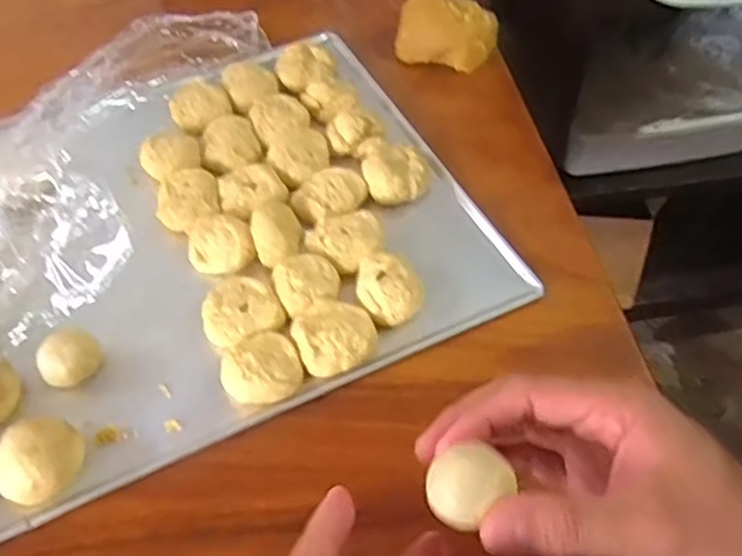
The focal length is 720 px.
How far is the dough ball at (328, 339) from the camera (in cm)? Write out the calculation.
Endpoints: (299, 353), (371, 318)
True size ≈ 5.0 cm
Size in pixels = sqrt((371 - 299)^2 + (353 - 318)^2) = 80 px
Depth = focal length * true size / size in pixels = 720 * 5.0 / 80 = 45.0 cm
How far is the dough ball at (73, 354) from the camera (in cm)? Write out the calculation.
Endpoints: (35, 357), (103, 357)
True size ≈ 4.1 cm
Size in pixels = 103 - 35 = 68 px
Depth = focal length * true size / size in pixels = 720 * 4.1 / 68 = 43.4 cm
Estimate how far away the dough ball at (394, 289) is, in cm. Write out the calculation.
Endpoints: (388, 251), (388, 327)
True size ≈ 4.9 cm
Size in pixels = 327 - 251 = 76 px
Depth = focal length * true size / size in pixels = 720 * 4.9 / 76 = 46.4 cm
